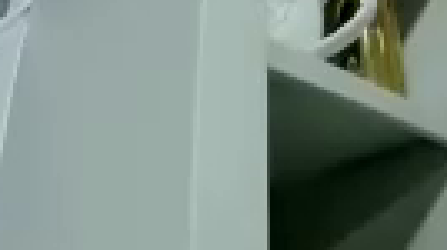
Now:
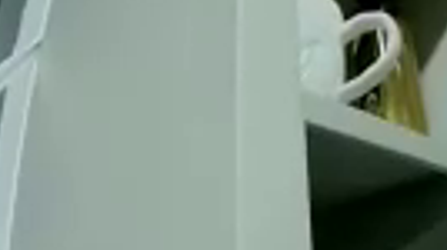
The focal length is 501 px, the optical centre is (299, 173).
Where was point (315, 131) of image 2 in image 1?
[289, 84]
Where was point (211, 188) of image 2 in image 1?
[176, 118]
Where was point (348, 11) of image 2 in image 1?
out of view
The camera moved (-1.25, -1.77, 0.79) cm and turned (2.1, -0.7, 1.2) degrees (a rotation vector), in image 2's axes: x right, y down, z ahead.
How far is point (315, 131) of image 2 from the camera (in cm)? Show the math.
Same point in image 1: (289, 84)
Lens distortion: small
Without the rotation = (289, 84) rotated by (-2.1, 0.7, -1.2) degrees = (294, 103)
Disparity in y = 103 - 131 = -28 px
Pixels from centre = 103 - 173 = -70 px
Depth = (focal length * move down - pixels from centre * move ahead) / disparity = (501 * (-1.77) - (-70) * 0.79) / (-28) = (-886.77 - (-55.3)) / (-28) = -831.47 / (-28) = 29.7 cm
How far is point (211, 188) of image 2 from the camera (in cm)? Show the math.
Same point in image 1: (176, 118)
Lens distortion: small
Without the rotation = (176, 118) rotated by (-2.1, 0.7, -1.2) degrees = (182, 139)
Disparity in y = 139 - 188 = -49 px
Pixels from centre = 139 - 173 = -34 px
Depth = (focal length * move down - pixels from centre * move ahead) / disparity = (501 * (-1.77) - (-34) * 0.79) / (-49) = (-886.77 - (-26.86)) / (-49) = -859.91 / (-49) = 17.5 cm
